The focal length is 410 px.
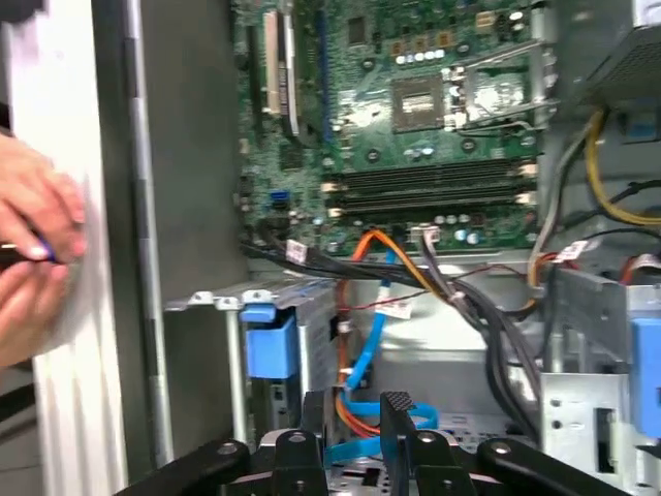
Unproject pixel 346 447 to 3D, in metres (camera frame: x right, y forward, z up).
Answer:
(0.008, 0.180, -0.086)

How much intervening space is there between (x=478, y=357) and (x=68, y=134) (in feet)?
1.571

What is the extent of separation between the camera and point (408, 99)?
330 mm

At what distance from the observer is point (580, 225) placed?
30.7 centimetres

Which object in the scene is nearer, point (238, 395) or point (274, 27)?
point (238, 395)

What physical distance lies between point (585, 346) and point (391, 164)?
0.625ft

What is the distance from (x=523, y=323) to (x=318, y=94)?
23.2 centimetres

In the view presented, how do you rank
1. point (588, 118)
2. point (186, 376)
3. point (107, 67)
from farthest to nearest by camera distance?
point (588, 118)
point (186, 376)
point (107, 67)

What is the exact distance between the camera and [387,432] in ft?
0.443

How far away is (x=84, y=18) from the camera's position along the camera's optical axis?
0.434 meters

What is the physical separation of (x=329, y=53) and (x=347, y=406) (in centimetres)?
28.2

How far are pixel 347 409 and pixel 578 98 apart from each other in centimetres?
25.0

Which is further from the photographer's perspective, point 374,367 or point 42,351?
point 42,351

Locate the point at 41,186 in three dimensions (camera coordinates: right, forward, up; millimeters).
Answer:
(-300, 425, 69)

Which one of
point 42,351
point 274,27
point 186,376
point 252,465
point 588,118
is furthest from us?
point 42,351

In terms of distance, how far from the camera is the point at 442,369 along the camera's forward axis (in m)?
0.351

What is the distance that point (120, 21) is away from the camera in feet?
0.717

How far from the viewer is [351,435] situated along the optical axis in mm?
304

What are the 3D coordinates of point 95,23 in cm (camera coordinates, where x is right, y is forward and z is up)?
(-12.5, 21.8, 12.4)

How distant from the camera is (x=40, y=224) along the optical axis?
41.3 cm

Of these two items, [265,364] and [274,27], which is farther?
[274,27]

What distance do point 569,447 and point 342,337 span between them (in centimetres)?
15.5

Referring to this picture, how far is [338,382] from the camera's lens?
29.0 cm
